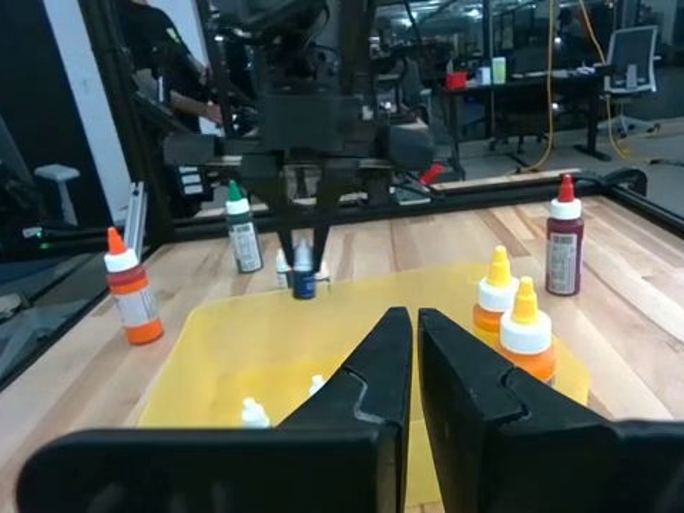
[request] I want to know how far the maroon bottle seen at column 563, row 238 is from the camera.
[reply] Depth: 17.6 inches.
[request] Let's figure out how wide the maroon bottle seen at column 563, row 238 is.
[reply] Roughly 1.3 inches.
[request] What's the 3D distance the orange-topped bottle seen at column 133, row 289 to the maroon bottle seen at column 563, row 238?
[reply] 16.6 inches or so.
